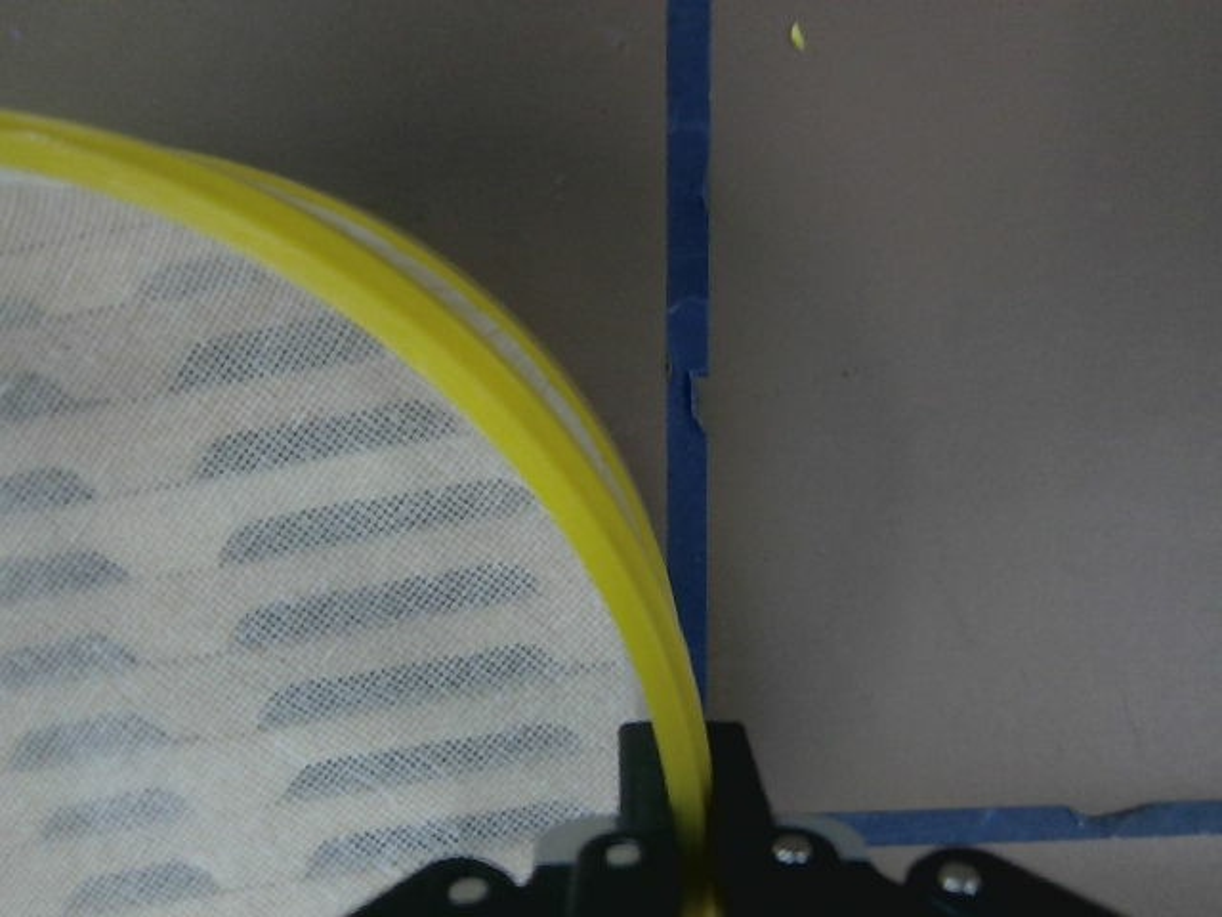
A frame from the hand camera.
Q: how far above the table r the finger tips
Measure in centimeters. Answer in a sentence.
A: The tips are 6.0 cm up.
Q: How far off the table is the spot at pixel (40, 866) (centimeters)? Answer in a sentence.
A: Its height is 3.9 cm.
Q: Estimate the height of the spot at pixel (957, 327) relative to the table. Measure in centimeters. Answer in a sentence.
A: It's 0.0 cm up.
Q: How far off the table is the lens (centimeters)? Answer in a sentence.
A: The camera is at 21.0 cm.
